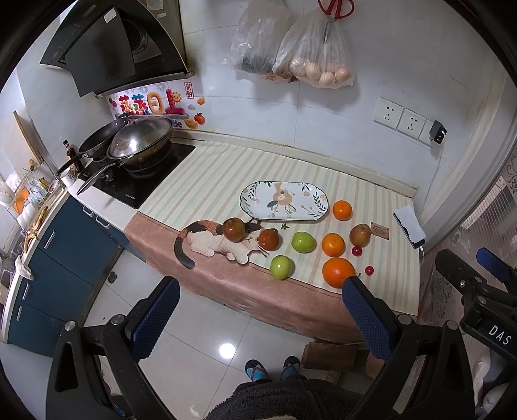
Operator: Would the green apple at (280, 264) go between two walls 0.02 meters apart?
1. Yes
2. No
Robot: 2. No
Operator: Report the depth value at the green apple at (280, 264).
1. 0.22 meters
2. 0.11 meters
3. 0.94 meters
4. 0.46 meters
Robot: 4. 0.46 meters
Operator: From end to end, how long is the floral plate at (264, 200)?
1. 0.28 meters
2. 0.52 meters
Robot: 1. 0.28 meters
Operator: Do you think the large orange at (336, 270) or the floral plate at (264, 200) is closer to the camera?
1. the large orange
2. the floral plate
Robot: 1. the large orange
